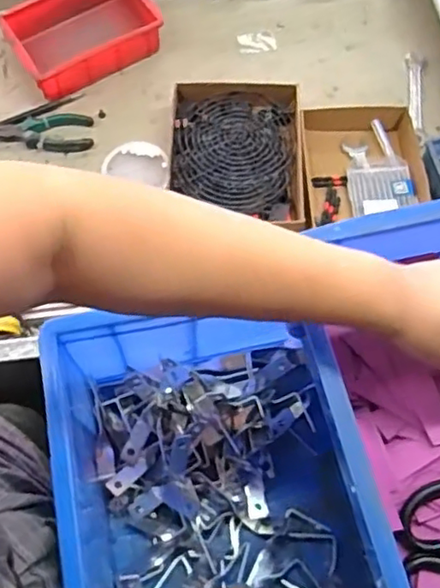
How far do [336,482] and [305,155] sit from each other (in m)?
0.395

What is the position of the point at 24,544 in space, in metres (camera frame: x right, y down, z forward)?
(-0.136, 0.171, 0.432)

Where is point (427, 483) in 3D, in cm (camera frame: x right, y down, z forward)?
(13.5, 12.3, 41.8)

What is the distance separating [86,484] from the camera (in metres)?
0.538

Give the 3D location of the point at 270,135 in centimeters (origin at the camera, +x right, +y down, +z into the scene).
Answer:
(6.1, -20.3, 77.9)

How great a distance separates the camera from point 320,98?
2.773 ft

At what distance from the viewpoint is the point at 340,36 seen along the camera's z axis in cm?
89.8

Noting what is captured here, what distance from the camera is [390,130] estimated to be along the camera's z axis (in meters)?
0.822

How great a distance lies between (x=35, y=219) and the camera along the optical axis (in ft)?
1.027

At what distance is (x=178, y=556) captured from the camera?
0.544 m

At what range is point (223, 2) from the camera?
92.3 centimetres

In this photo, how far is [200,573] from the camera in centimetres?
53.7

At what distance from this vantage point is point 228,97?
0.805m
